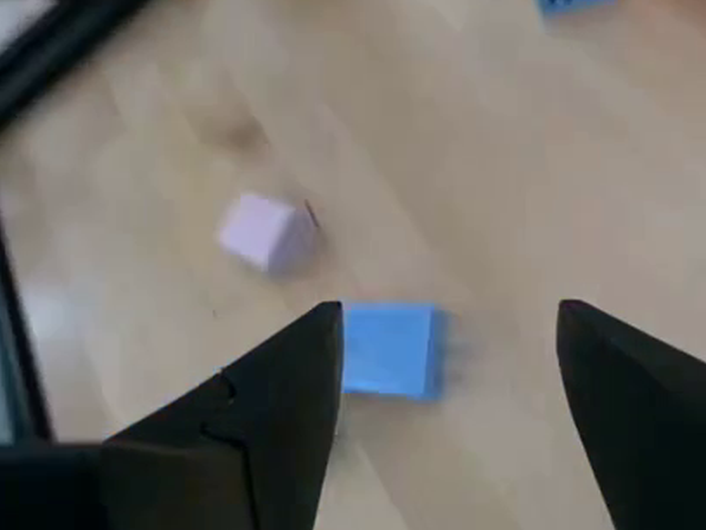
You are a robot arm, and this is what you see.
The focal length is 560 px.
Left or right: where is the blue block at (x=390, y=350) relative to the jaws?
The blue block at (x=390, y=350)? left.
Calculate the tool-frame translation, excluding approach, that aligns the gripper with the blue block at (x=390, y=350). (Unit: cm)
Go 1.8 centimetres left and 9.9 centimetres down.
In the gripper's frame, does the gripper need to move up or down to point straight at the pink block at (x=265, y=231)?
It's down.
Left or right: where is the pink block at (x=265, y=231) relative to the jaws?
The pink block at (x=265, y=231)? left.
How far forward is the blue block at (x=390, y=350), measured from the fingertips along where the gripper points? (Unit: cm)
The blue block at (x=390, y=350): 14.7 centimetres.
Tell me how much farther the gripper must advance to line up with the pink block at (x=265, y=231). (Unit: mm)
Roughly 216 millimetres ahead of the tips.
